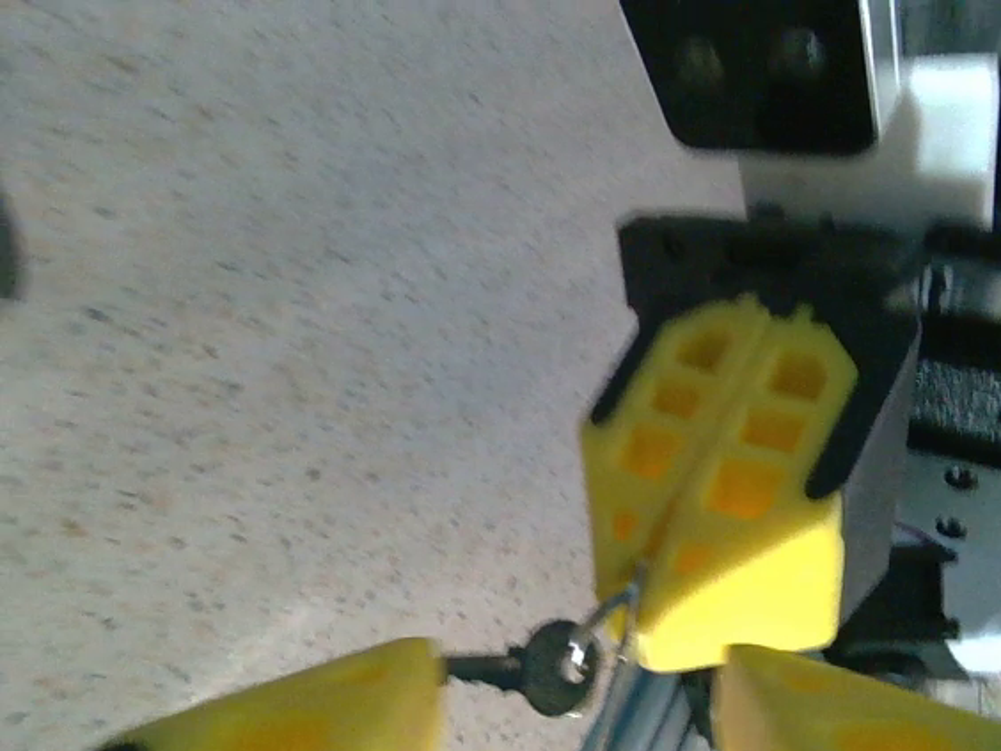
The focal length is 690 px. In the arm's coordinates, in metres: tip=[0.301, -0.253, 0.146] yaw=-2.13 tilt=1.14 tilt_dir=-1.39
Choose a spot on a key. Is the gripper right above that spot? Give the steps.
Key: at (565, 670)
Going straight down, the gripper lands at: (104, 624)
Offset right in the image ≈ 0.016 m
Offset up in the image ≈ -0.002 m
Image right, in the arm's axes = (cos(yaw), sin(yaw)) = (cos(-2.13), sin(-2.13)) = (-0.531, -0.848)
Image up, in the arm's axes = (-sin(yaw), cos(yaw)) = (0.848, -0.531)
Move = offset right × image right + offset up × image up = 0.016 × (-0.531, -0.848) + (-0.002) × (0.848, -0.531) = (-0.010, -0.013) m
Goal = tip + move = (0.301, -0.253) + (-0.010, -0.013) = (0.291, -0.266) m
Length of the move = √((-0.010)² + (-0.013)²) = 0.016 m
Lined up (within 0.02 m)? 0.016 < 0.02, so yes
